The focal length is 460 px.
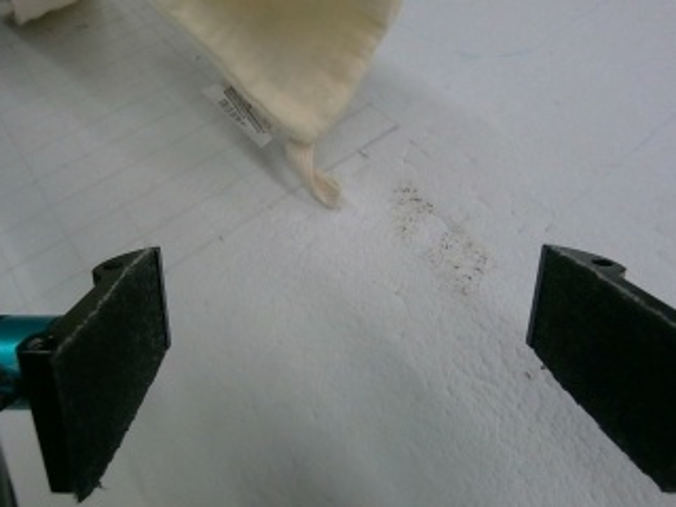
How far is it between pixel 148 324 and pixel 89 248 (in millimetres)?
103

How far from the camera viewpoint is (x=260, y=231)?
0.176 m

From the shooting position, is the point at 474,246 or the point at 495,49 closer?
the point at 474,246

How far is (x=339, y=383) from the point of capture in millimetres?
144

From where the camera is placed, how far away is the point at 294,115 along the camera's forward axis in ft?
0.580

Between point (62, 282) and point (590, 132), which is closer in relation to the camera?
point (62, 282)

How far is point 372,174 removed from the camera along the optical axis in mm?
193

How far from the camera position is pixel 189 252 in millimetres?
171

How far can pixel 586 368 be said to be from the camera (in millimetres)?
88

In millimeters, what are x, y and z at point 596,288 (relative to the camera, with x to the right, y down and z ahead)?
(46, 6, 85)

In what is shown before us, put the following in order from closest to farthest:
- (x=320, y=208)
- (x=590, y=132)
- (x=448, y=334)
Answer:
1. (x=448, y=334)
2. (x=320, y=208)
3. (x=590, y=132)

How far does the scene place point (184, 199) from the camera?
185 millimetres

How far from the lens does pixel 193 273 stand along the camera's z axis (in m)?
0.166

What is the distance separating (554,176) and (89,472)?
0.189m

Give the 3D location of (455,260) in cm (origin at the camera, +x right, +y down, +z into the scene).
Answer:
(4.2, 0.3, 17.0)

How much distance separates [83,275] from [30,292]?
20 millimetres

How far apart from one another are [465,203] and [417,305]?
0.165ft
